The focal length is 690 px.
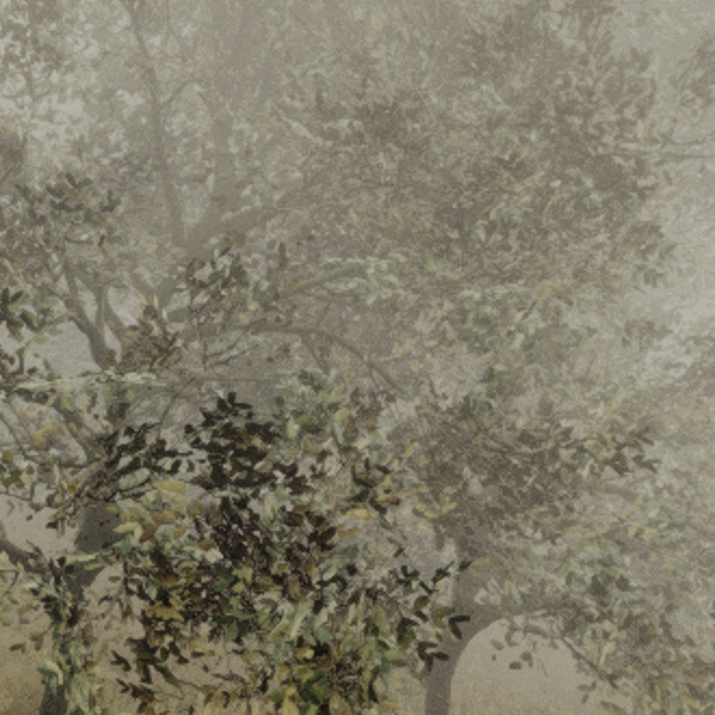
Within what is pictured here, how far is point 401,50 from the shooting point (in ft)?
26.5

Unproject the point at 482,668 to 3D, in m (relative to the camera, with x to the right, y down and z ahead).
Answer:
(3.29, 8.20, 20.34)

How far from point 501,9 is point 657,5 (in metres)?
4.55

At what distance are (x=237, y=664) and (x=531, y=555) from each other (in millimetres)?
7338

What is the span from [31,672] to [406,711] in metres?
6.61

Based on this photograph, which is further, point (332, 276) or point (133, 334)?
point (332, 276)

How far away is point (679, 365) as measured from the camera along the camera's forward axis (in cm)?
1147

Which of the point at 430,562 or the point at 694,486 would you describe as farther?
the point at 430,562

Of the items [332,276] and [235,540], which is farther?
[332,276]

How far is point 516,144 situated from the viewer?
7.11 m

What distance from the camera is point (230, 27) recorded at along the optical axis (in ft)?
33.8

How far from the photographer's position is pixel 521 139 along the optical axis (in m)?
7.36

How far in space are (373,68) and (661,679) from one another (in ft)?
26.2

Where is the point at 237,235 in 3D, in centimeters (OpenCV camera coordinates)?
(-147, -153, 818)

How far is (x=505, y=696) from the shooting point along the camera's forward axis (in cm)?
1591

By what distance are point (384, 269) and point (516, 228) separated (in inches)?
59.7

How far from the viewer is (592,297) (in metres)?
9.25

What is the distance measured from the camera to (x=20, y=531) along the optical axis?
24326mm

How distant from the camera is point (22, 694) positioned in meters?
9.64

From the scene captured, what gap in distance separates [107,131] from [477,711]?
12.6 meters

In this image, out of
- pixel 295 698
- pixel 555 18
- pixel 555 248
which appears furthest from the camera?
pixel 555 248

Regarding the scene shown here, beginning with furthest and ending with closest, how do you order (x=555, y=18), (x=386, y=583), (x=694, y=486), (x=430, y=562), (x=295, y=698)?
1. (x=430, y=562)
2. (x=694, y=486)
3. (x=386, y=583)
4. (x=555, y=18)
5. (x=295, y=698)

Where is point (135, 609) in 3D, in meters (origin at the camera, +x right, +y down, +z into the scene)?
(-5.46, 5.97, 17.45)
